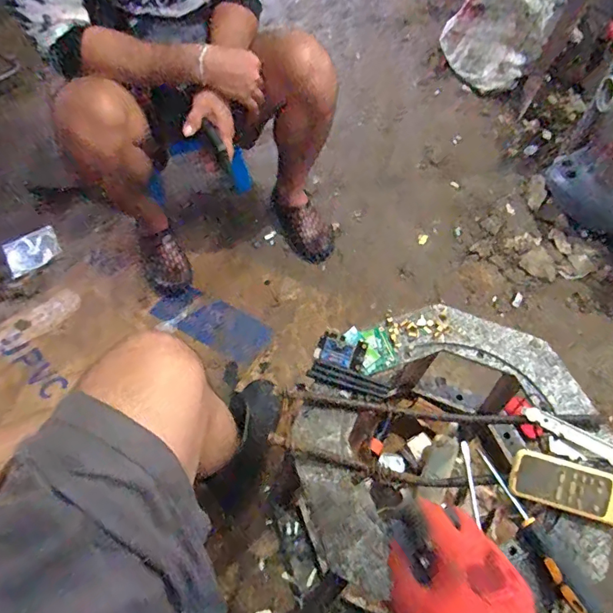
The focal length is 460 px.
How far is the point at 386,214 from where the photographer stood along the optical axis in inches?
50.41

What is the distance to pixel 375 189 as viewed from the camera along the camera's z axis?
1.317 m

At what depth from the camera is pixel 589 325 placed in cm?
105.3

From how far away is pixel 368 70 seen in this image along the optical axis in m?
1.570

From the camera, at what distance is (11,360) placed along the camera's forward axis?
991mm

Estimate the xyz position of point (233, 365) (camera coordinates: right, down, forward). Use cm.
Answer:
(-16.0, 13.1, 101.9)

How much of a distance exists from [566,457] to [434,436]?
0.332 m

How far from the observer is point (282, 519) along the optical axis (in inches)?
32.21

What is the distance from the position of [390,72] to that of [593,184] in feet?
2.493

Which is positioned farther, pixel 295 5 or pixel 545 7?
pixel 295 5

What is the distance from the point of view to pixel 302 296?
3.672 feet

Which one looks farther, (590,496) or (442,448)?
(442,448)

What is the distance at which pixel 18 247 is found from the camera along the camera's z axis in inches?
47.35

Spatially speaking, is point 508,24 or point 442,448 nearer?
point 442,448

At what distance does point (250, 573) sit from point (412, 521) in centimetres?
57.2

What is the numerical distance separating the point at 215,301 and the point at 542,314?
79.6 cm

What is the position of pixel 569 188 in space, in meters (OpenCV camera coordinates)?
(0.763, -0.341, 1.286)

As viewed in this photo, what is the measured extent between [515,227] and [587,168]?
280 mm

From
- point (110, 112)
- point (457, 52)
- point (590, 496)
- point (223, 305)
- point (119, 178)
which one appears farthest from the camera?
point (457, 52)

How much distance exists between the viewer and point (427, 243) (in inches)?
48.18

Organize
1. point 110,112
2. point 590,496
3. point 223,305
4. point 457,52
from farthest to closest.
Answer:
point 457,52, point 223,305, point 110,112, point 590,496

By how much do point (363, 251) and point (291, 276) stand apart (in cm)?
20.9

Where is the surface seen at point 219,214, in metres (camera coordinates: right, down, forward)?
(-0.219, -0.234, 1.208)
